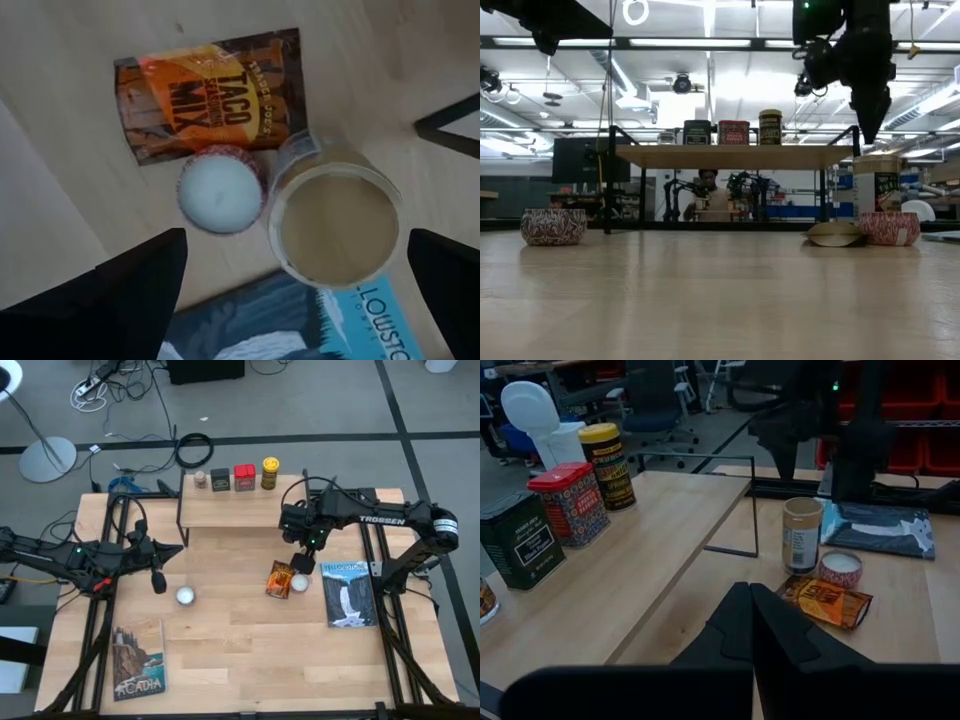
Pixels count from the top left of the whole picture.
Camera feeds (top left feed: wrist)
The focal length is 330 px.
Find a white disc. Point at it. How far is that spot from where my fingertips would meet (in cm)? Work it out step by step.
Where the fingertips would meet: at (300, 240), depth ≈ 10.9 cm
White disc: at (219, 191), depth ≈ 21.9 cm
Forward = object depth − fingertip depth = 21.9 − 10.9 = 11.0 cm
Right of the fingertips ≈ -4.3 cm
Down from the fingertips ≈ -1.4 cm
Straight-line distance = √(forward² + right² + down²) = √(11.0² + (-4.3)² + (-1.4)²) = 11.9 cm
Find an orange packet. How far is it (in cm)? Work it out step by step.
Pixel: (210, 92)
Opposite edges: (119, 114), (302, 85)
Size in the image = √((302 − 119)² + (114 − 85)²) = 185 px
Real size ≈ 12.5 cm
Distance = focal length × real size / size in the image = 330 × 12.5 / 185 = 22.3 cm
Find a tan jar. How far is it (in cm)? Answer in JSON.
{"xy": [335, 220], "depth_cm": 13.9}
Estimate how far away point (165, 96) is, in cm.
21.9
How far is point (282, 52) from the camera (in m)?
0.220
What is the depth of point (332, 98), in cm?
22.8
